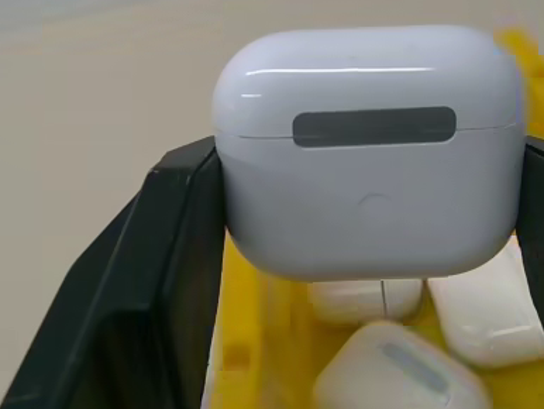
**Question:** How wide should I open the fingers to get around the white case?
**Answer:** 4.6 cm

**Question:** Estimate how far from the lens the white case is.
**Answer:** 8.2 cm

